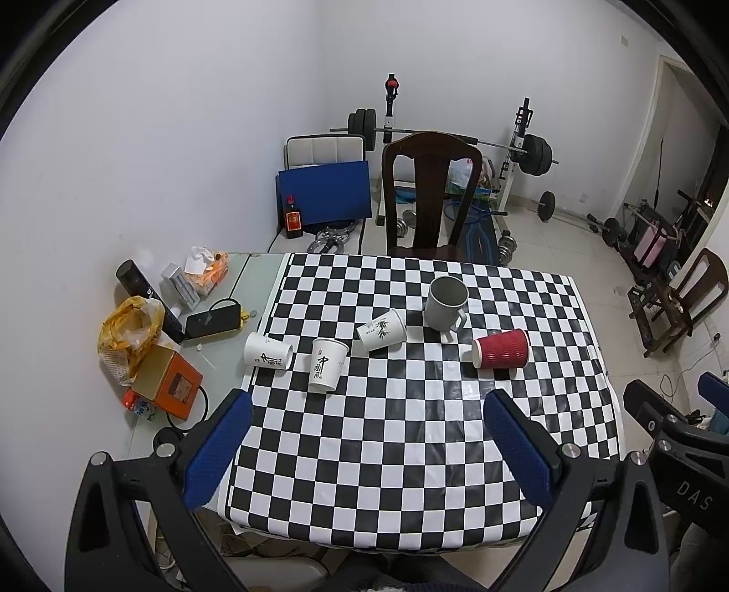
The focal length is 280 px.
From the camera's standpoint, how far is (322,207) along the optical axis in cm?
126.4

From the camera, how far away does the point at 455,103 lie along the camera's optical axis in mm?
1632

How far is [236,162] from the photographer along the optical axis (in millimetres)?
801

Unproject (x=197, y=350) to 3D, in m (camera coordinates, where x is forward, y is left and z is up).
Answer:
(0.582, 0.405, -0.100)

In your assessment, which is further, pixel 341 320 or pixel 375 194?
pixel 375 194

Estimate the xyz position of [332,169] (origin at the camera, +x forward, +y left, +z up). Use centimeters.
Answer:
(118.4, 15.8, 64.8)

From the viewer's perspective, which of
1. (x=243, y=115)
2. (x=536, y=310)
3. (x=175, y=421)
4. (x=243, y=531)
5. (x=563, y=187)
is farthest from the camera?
(x=563, y=187)

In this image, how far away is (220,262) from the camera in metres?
0.69

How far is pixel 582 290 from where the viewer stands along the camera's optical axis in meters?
1.65

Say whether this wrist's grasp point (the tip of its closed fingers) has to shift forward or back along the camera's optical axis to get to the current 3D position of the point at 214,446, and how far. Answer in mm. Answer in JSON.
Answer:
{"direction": "back", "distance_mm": 52}

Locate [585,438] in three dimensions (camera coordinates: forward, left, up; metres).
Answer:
(0.432, -0.489, -0.290)

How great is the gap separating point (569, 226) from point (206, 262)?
9.720ft

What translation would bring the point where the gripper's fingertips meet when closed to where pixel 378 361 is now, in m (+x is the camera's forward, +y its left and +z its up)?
(0.440, -0.026, -0.074)

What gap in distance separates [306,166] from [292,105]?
0.39 metres

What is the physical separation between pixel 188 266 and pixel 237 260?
16.0 cm

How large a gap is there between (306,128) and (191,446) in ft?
5.80

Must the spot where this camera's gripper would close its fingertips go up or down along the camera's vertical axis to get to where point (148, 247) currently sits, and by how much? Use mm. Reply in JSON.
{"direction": "up", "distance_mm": 177}

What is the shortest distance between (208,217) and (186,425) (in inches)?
23.30

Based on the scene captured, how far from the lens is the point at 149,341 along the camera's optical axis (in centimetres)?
42.3

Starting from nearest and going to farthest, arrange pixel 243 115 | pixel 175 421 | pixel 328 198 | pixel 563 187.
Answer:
1. pixel 175 421
2. pixel 243 115
3. pixel 328 198
4. pixel 563 187

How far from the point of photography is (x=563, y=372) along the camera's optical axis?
1.754 ft

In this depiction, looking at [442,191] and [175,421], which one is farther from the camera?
[442,191]

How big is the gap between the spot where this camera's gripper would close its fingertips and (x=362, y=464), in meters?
0.40

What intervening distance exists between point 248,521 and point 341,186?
1.29 m

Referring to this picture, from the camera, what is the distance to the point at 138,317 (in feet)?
1.39

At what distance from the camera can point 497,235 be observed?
76.16 inches

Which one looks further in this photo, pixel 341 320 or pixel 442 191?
pixel 442 191
